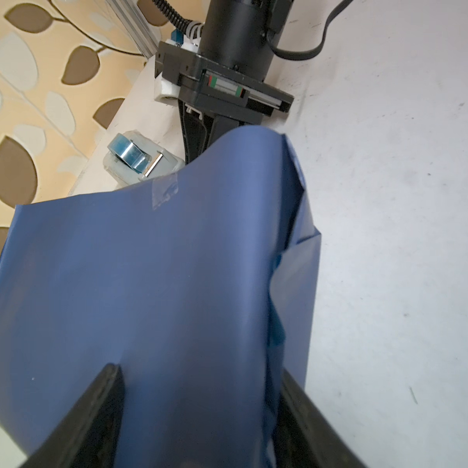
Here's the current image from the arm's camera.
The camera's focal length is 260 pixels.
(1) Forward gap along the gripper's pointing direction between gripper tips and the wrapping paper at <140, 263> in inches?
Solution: Roughly 1.7 inches
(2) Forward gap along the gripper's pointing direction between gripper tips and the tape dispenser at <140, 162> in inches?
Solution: Roughly 8.4 inches
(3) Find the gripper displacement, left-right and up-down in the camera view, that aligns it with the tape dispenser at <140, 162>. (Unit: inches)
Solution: 2.4 inches left, 1.0 inches up
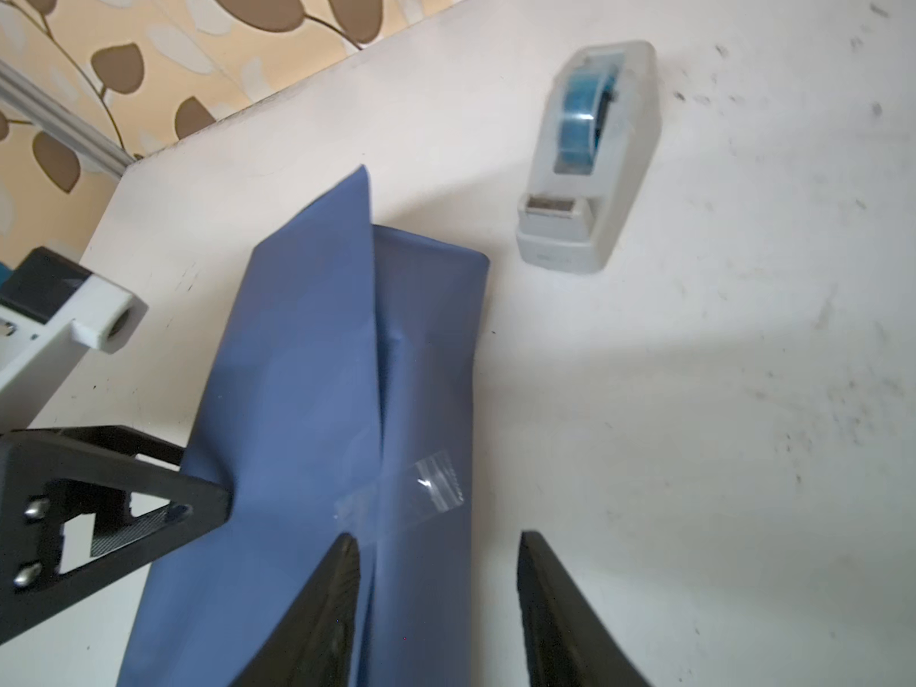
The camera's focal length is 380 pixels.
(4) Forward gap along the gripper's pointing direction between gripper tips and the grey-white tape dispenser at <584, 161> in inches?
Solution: Roughly 6.6 inches
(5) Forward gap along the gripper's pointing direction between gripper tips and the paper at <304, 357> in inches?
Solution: Roughly 3.9 inches
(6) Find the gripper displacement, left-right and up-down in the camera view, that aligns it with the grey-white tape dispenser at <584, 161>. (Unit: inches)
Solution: 3.2 inches right, 2.9 inches up
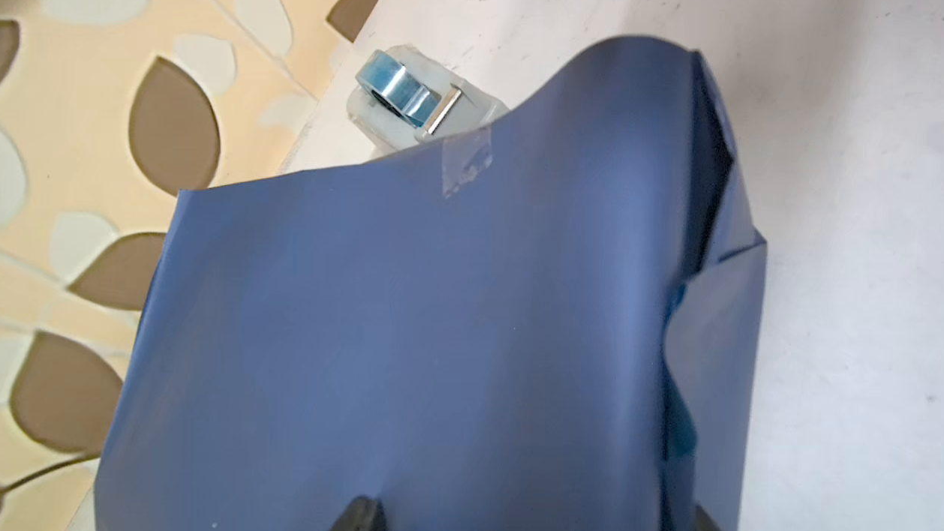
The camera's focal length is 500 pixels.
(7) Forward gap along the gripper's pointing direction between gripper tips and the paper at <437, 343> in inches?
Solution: Roughly 1.3 inches
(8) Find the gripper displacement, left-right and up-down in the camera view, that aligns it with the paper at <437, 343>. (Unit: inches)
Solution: 0.9 inches left, 0.7 inches up
